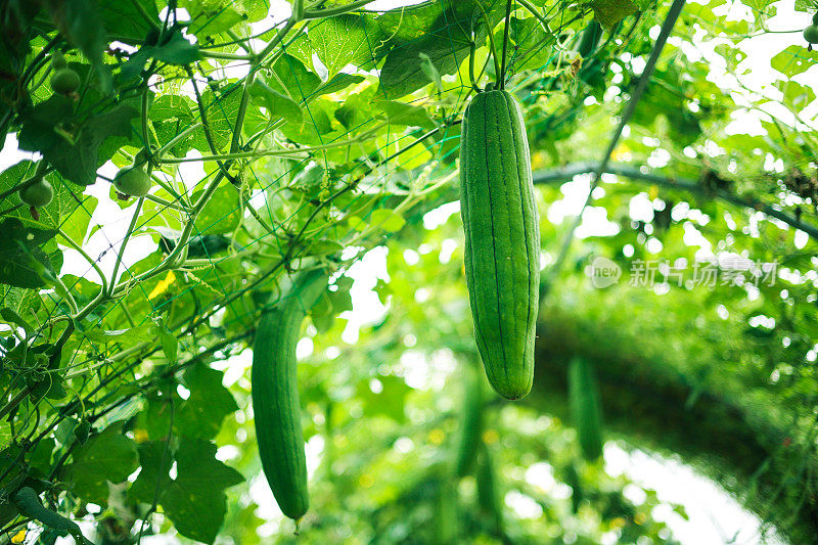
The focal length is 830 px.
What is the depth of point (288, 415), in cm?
106.1
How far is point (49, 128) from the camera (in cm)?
77.4
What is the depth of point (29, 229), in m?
0.879
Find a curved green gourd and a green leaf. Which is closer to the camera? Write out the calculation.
Curved green gourd: pixel (500, 238), depth ≈ 82.2 cm
Green leaf: pixel (343, 42), depth ≈ 93.2 cm
Compare the depths: 82.2 < 93.2
Closer to the camera: curved green gourd
